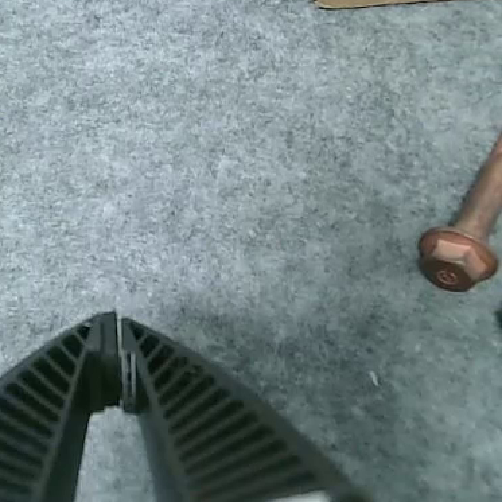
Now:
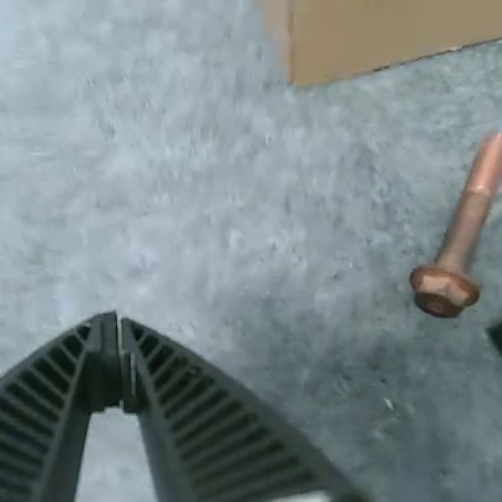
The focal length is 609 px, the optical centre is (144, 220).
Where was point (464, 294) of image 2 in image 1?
moved
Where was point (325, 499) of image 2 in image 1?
on the gripper
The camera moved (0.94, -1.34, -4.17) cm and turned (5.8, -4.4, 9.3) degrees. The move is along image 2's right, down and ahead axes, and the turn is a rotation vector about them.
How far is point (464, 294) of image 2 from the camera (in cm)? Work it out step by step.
In image 1: it moved, so can't triangulate
Estimated depth ≈ 18.2 cm
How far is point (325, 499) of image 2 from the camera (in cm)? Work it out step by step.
In image 1: it moves with the camera, so can't triangulate
Estimated depth ≈ 7.8 cm
